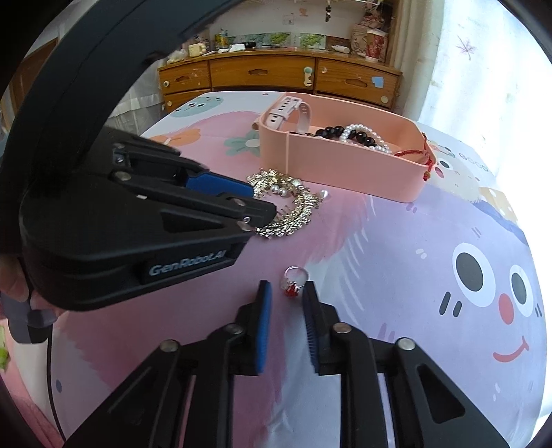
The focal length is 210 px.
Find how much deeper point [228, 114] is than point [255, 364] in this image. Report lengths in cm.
Point [228, 114] is 23.6 centimeters farther back.
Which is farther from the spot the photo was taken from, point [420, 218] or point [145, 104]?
That would be point [145, 104].
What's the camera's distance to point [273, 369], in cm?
Maybe 10.3 centimeters.
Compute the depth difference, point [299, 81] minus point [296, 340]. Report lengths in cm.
I'd say 59.5 centimeters.
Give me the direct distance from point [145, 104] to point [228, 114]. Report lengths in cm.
Approximately 106.3 centimeters.
